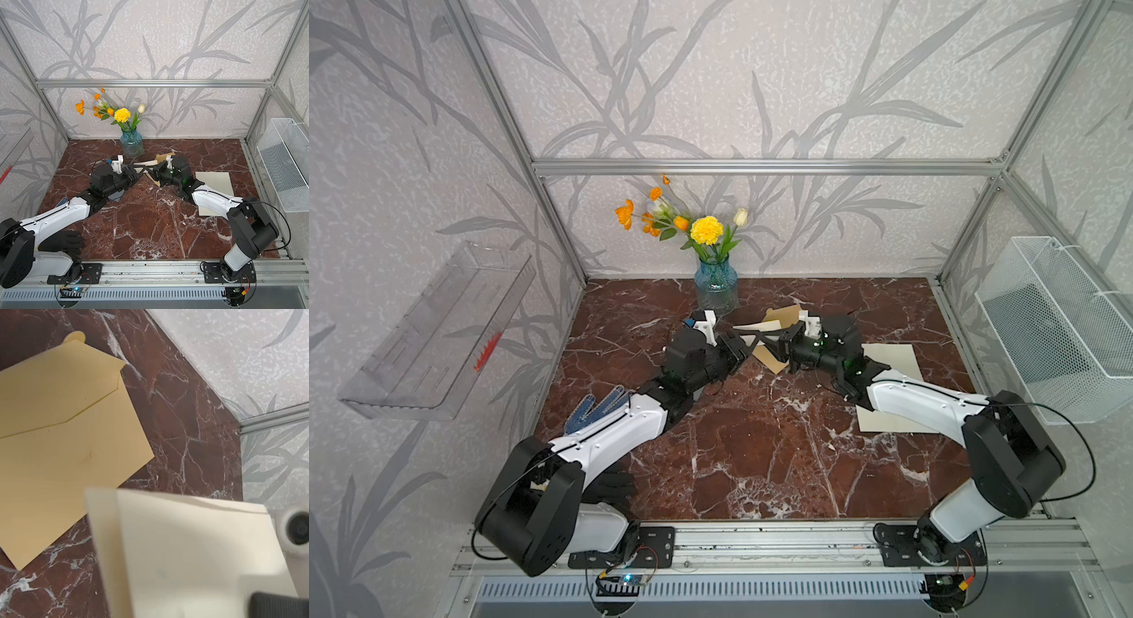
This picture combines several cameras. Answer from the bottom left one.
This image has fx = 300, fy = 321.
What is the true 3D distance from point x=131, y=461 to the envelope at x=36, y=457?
0.121 meters
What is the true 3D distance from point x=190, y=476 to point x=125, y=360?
0.195 meters
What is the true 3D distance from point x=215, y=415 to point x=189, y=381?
0.105 meters
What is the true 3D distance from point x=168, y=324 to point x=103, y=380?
0.245 meters
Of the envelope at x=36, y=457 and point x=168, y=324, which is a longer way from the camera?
point x=168, y=324
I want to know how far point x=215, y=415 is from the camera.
0.643 meters
